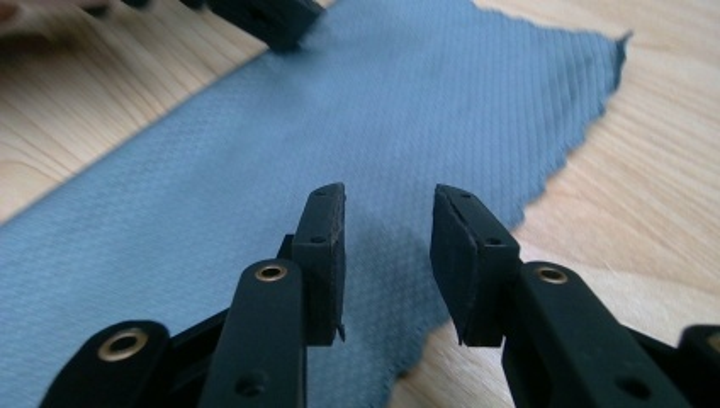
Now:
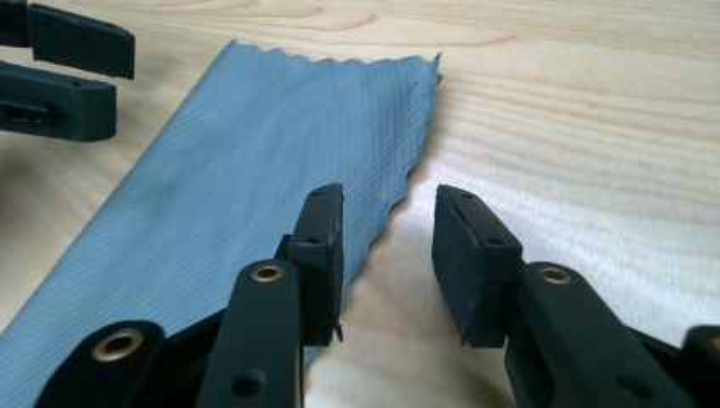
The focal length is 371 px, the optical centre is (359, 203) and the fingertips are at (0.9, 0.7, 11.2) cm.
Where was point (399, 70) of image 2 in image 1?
[576, 41]
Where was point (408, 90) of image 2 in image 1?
[586, 59]
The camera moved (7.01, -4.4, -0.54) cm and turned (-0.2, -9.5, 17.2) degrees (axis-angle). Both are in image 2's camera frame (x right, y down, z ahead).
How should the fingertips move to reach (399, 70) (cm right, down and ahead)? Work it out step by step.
In image 1: (576, 41)
Lens distortion: small
Without the rotation = (576, 41) rotated by (0.2, 9.5, -17.2) degrees = (600, -51)
Parallax in x = 600 - 399 = 201 px
Pixels from centre = 600 - 359 = 241 px
Depth = (focal length * move right - pixels from centre * move ahead) / parallax = (371 * 7.01 - 241 * (-0.54)) / 201 = (2600.71 - (-130.14)) / 201 = 2730.85 / 201 = 13.6 cm
Right of the camera = (x - centre x) * depth / focal length = (399 - 359) * 13.6 / 371 = 1.5 cm
Down from the camera = (y - centre y) * depth / focal length = (70 - 203) * 13.6 / 371 = -4.9 cm
Offset = (right, down, depth) - fingertips = (1.5, -4.9, 13.6) - (0.9, 0.7, 11.2) = (0.6, -5.6, 2.4) cm
Is that point where the fingertips would close? no
